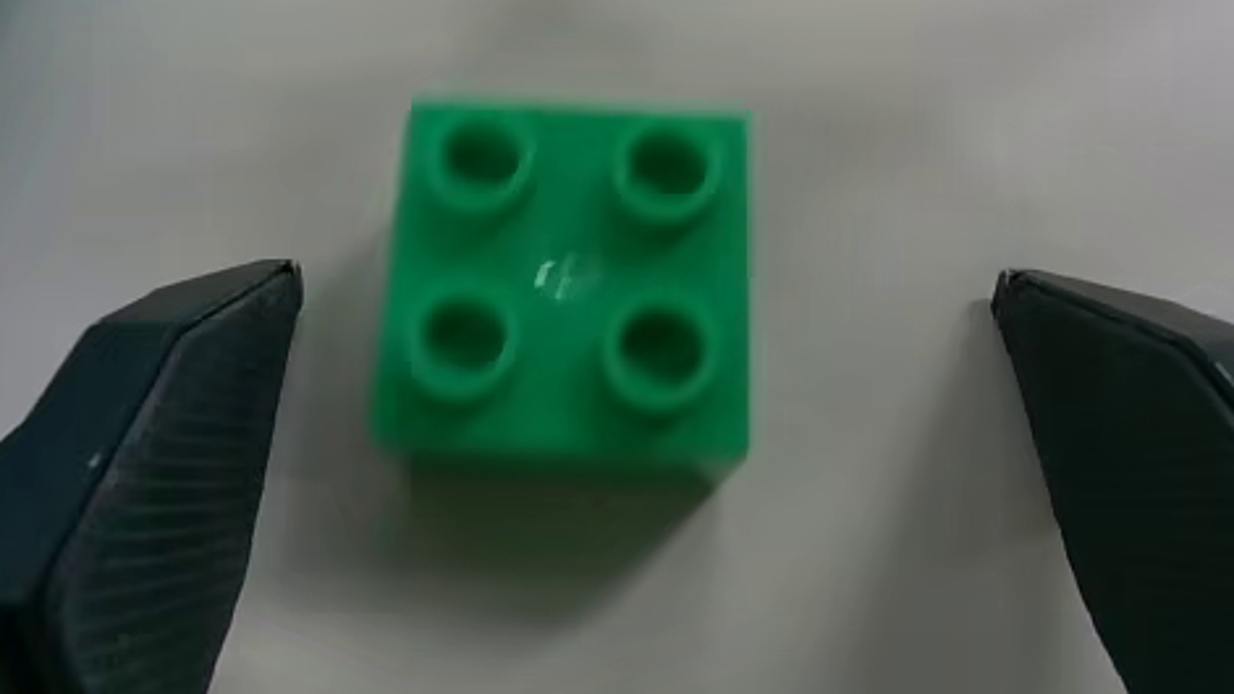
The width across the square green block located at x=564, y=328 works out to 3.2 cm.
